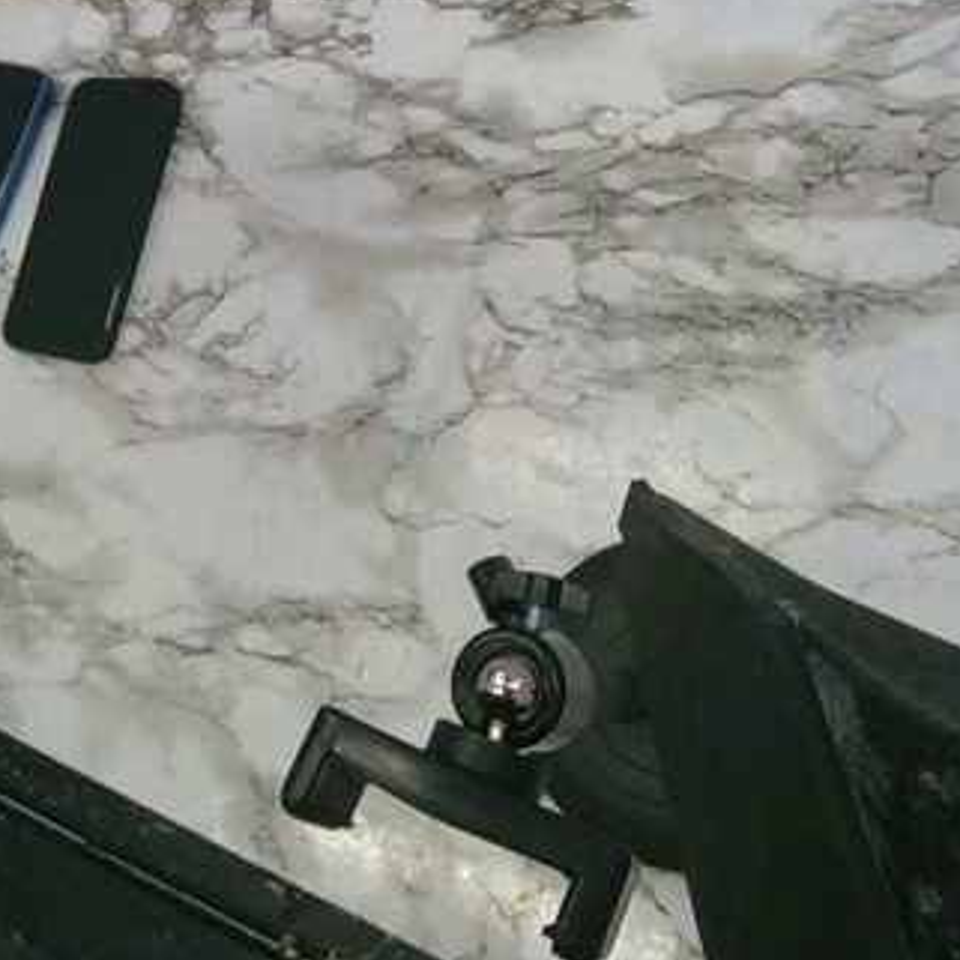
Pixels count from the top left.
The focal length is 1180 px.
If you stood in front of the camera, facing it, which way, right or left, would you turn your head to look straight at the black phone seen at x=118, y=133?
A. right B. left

A

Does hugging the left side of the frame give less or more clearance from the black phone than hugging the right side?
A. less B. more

A

